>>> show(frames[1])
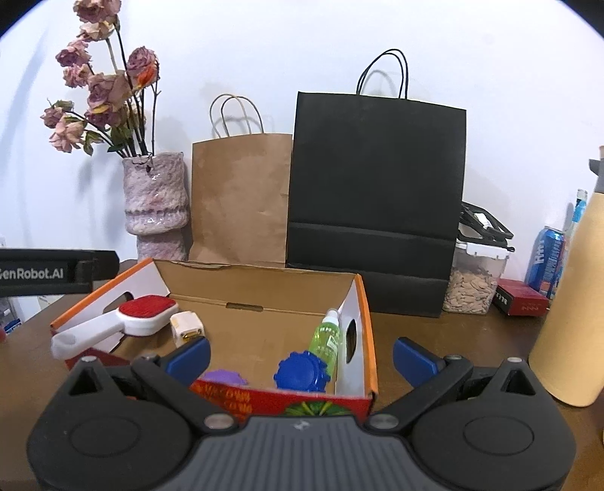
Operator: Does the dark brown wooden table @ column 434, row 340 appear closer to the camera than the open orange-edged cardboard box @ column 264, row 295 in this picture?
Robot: yes
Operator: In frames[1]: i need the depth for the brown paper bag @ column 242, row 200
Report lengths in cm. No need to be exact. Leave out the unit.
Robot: 46
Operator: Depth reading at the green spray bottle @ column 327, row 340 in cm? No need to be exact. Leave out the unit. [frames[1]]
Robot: 31
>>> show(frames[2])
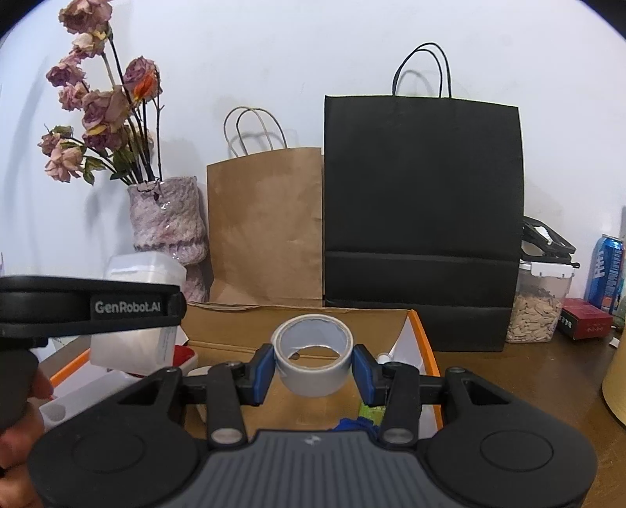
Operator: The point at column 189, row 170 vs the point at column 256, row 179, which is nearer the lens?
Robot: point at column 256, row 179
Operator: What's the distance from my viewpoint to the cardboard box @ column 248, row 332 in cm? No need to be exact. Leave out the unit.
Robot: 37
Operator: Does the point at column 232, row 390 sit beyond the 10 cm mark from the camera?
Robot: no
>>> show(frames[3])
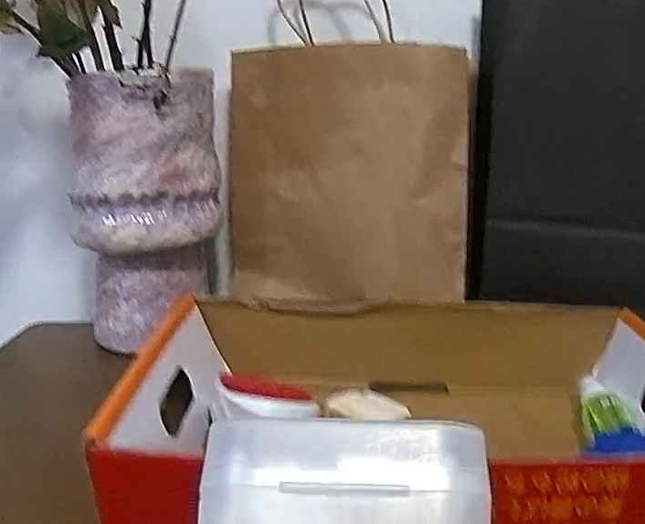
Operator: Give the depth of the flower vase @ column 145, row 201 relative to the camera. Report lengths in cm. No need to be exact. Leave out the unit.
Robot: 54
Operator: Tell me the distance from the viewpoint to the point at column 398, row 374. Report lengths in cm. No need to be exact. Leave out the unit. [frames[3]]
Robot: 51
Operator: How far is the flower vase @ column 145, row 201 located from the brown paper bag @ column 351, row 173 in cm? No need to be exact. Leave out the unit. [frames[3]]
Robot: 17
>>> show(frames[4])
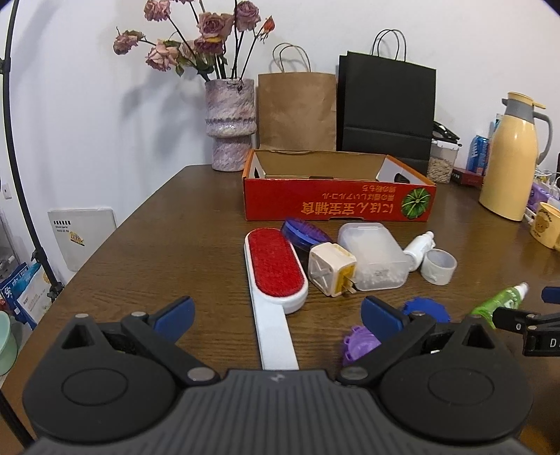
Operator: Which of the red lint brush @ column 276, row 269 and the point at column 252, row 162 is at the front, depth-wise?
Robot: red lint brush @ column 276, row 269
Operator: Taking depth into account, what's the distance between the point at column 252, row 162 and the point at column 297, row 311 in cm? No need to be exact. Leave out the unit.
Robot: 33
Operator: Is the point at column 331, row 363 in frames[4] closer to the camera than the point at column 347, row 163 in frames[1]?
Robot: yes
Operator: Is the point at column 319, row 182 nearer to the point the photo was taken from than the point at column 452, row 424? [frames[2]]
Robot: no
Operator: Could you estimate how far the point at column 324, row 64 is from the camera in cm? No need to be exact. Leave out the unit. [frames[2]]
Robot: 38
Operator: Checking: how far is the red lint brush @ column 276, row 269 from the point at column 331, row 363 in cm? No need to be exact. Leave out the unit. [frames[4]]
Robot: 11
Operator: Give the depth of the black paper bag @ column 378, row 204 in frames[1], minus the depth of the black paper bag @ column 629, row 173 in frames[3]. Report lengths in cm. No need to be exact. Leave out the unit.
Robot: -12
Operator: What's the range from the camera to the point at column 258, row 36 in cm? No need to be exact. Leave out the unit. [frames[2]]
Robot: 38
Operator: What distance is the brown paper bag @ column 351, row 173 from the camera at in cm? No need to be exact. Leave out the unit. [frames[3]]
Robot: 58
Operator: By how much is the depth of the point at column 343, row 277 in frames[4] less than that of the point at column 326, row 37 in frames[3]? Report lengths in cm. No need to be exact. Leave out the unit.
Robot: 36
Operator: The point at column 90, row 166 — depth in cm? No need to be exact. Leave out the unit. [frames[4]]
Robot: 77
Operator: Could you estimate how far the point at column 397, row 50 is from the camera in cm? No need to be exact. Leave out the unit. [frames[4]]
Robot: 57
